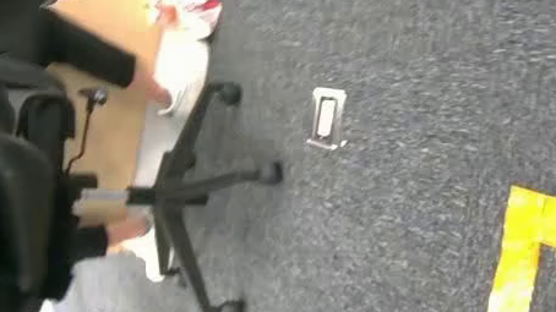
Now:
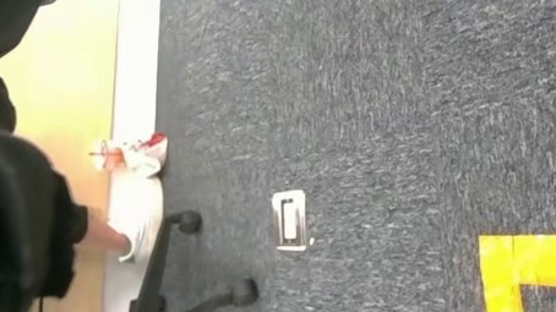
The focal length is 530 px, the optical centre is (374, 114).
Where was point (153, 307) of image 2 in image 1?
[184, 163]
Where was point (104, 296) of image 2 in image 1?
[141, 141]
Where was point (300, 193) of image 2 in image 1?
[342, 94]
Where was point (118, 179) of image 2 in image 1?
[168, 35]
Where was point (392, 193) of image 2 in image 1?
[434, 119]
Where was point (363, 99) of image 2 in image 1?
[426, 16]
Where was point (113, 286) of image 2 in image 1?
[150, 135]
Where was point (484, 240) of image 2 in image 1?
[516, 191]
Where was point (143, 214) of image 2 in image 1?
[188, 75]
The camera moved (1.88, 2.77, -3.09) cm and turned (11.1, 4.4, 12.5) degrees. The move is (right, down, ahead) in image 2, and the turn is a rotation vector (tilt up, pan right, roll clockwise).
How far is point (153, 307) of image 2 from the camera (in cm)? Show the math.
Same point in image 1: (184, 163)
Lens distortion: small
Without the rotation = (184, 163) rotated by (-11.1, -4.4, -12.5) degrees = (155, 321)
Shift in y = 321 - 307 = 14 px
Pixels from centre = 321 - 114 = 207 px
Depth = (focal length × move down - pixels from centre × move ahead) / shift = (530 × 2.77 - 207 × (-3.09)) / 14 = (1468.1 - (-639.63)) / 14 = 2107.73 / 14 = 150.6 cm
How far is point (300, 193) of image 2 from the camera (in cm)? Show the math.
Same point in image 1: (342, 94)
Lens distortion: small
Without the rotation = (342, 94) rotated by (-11.1, -4.4, -12.5) degrees = (308, 209)
Shift in y = 209 - 193 = 16 px
Pixels from centre = 209 - 114 = 95 px
Depth = (focal length × move down - pixels from centre × move ahead) / shift = (530 × 2.77 - 95 × (-3.09)) / 16 = (1468.1 - (-293.55)) / 16 = 1761.65 / 16 = 110.1 cm
